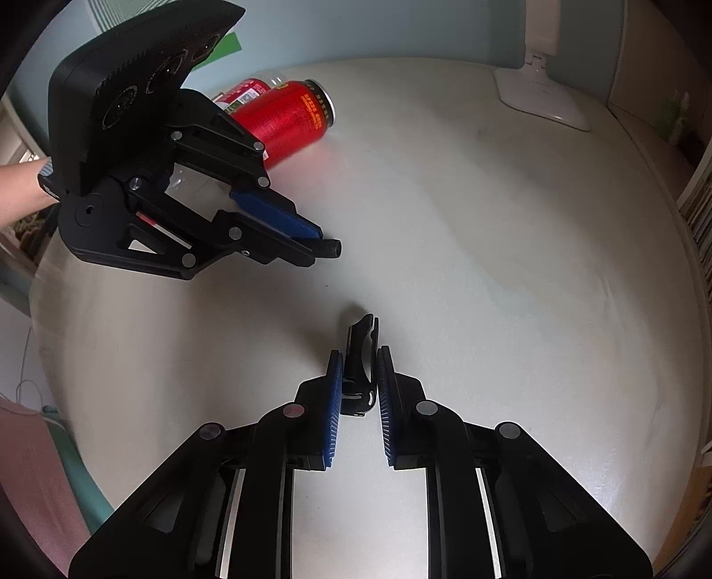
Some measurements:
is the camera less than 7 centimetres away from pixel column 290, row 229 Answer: Nope
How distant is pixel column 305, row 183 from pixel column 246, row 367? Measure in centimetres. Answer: 13.8 centimetres
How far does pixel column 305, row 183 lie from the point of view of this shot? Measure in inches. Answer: 7.6 inches
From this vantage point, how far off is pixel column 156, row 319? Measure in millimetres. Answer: 166 millimetres
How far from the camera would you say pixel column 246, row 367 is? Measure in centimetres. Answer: 13.8 centimetres
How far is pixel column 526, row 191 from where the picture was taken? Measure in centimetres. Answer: 15.7 centimetres
